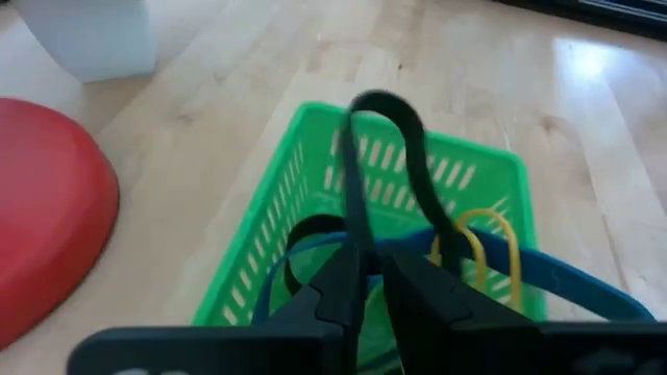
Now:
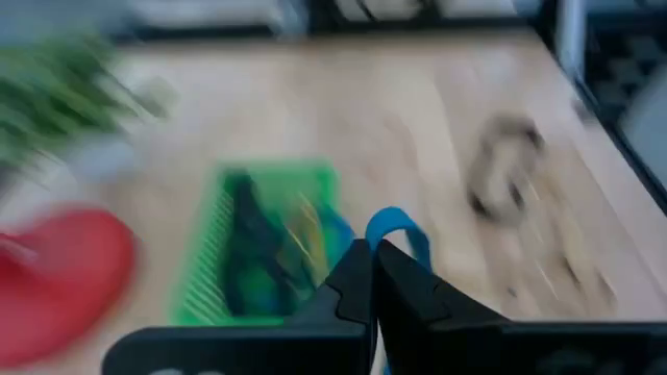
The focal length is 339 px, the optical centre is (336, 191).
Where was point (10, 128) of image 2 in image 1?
out of view
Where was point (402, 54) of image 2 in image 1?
[551, 27]
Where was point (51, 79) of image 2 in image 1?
out of view
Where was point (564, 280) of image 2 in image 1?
out of view
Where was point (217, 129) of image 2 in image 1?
[283, 50]
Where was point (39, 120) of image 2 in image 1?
out of view
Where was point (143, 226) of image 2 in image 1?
[133, 165]
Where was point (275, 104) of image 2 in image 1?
[372, 41]
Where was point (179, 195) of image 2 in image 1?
[206, 130]
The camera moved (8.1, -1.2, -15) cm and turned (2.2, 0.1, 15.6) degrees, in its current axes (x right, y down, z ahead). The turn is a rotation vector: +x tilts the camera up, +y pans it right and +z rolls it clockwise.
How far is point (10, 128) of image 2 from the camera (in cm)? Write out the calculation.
Same point in image 1: out of view, so can't triangulate
Depth ≈ 28.4 cm
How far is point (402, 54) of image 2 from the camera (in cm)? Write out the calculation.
Same point in image 1: (551, 27)
Lens distortion: small
Corrected for the turn = (551, 27) rotated by (-2.2, -0.1, -15.6) degrees = (497, -7)
Shift in x = 497 - 402 = 95 px
Pixels from centre = 497 - 336 = 161 px
Depth = (focal length * move right - pixels from centre * move ahead) / shift = (339 * 8.1 - 161 * (-15)) / 95 = (2745.9 - (-2415)) / 95 = 5160.9 / 95 = 54.3 cm
